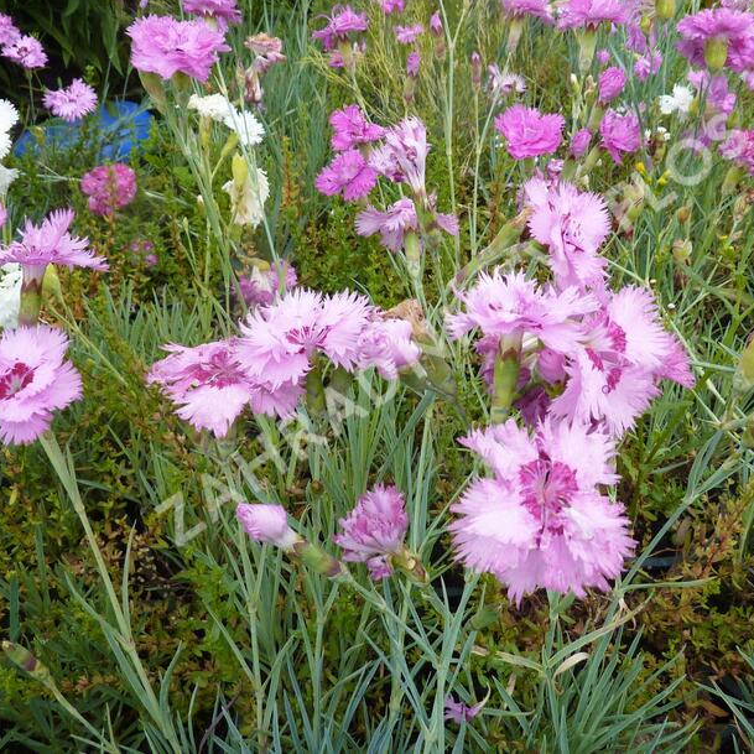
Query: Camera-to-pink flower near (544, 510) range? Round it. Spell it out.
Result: twenty-five centimetres
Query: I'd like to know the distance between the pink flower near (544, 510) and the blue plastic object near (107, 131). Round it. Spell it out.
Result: fifty-six centimetres
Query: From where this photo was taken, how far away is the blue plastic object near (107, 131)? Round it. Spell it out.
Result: seventy-one centimetres
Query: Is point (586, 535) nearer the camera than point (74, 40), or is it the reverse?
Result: point (586, 535)
